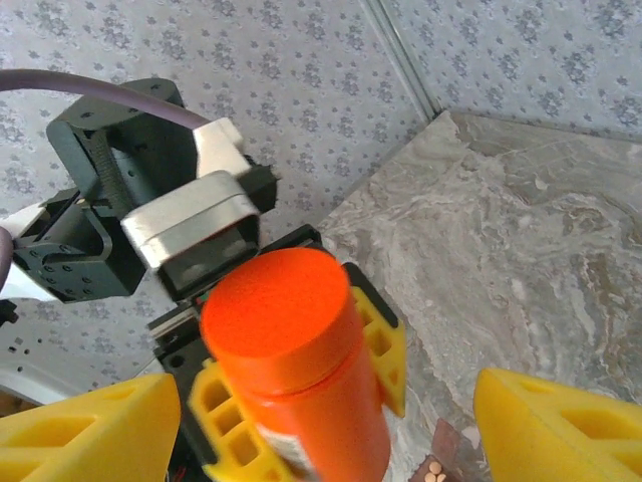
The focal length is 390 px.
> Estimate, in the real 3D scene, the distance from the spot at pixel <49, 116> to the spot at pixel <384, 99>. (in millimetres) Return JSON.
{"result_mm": 635}
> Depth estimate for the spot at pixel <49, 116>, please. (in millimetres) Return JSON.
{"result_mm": 639}
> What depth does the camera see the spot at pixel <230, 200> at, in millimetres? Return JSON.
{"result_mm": 137}
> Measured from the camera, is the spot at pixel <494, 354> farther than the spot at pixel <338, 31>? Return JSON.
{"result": false}
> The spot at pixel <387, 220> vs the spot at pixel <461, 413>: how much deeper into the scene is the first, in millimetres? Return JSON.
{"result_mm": 293}
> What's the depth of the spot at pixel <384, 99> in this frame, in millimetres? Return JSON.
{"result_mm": 859}
